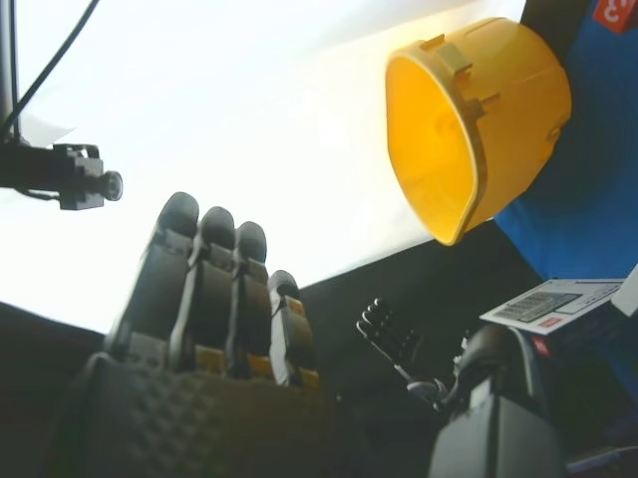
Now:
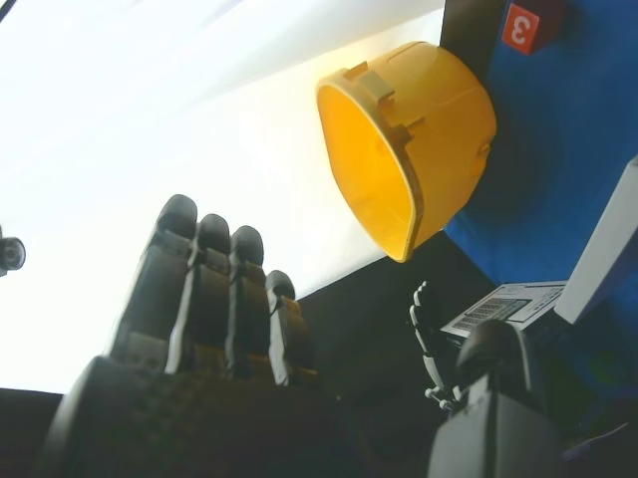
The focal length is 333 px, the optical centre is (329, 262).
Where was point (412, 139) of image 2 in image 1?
[484, 115]
